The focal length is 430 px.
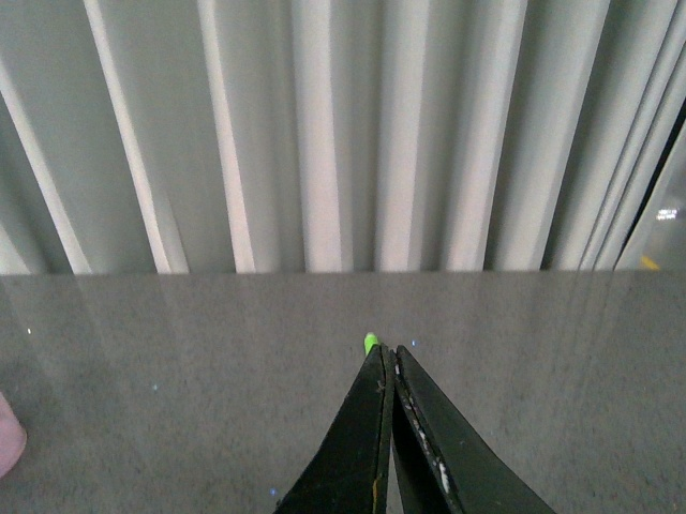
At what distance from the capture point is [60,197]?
593 millimetres

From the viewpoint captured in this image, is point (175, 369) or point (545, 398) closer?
point (545, 398)

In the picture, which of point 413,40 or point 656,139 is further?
point 656,139

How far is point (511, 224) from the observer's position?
0.641 metres

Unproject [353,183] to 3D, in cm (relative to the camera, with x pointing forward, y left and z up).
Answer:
(61.9, -1.4, 11.4)

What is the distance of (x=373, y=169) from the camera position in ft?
2.070

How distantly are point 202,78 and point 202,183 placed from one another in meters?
0.148

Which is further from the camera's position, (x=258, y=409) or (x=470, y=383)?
(x=470, y=383)

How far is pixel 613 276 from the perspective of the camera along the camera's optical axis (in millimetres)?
649

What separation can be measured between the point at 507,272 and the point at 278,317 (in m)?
0.360

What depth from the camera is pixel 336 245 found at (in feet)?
2.134

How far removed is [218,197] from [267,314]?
0.657ft

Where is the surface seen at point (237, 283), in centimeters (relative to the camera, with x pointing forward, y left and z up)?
(64.7, 16.1, -3.2)

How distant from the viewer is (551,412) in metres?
0.425

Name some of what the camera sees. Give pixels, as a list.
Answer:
- lime green pen [370, 343]

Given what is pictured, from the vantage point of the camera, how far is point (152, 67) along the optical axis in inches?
20.67

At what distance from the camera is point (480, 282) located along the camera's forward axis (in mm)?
641

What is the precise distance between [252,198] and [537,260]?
0.446 meters
